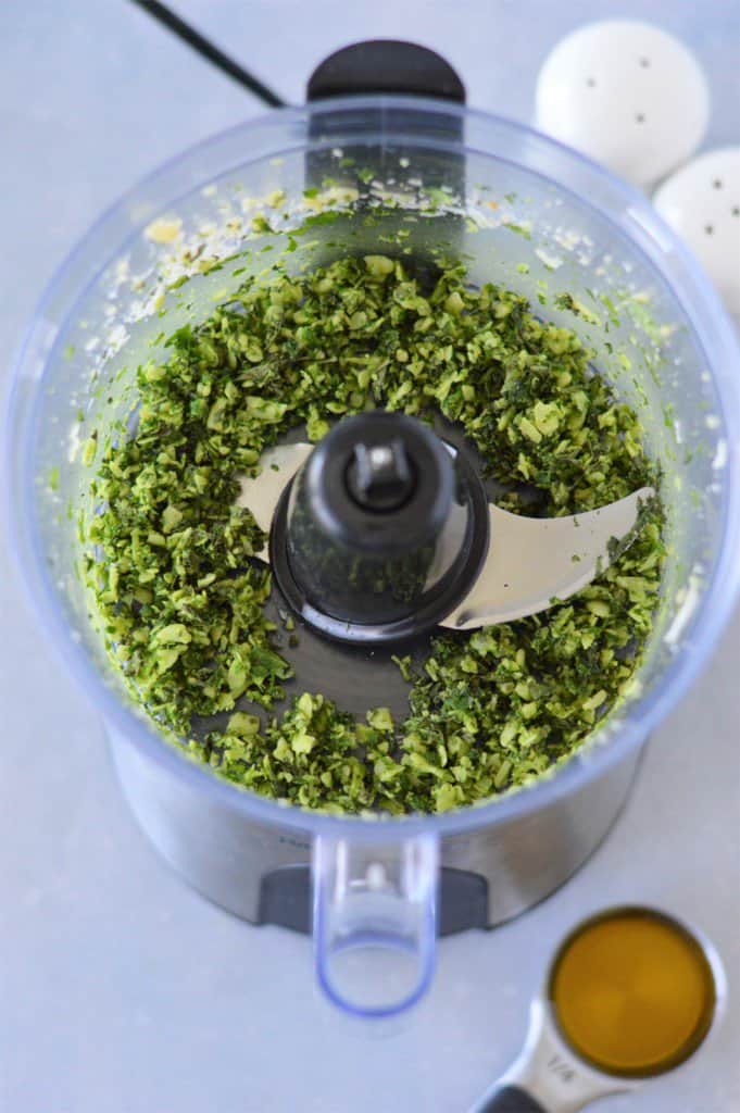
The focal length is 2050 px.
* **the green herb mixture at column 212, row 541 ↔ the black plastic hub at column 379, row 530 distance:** 3.2 in
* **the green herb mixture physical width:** 6.0 in
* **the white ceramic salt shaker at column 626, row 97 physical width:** 2.1 in
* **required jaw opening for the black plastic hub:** 2.1 in
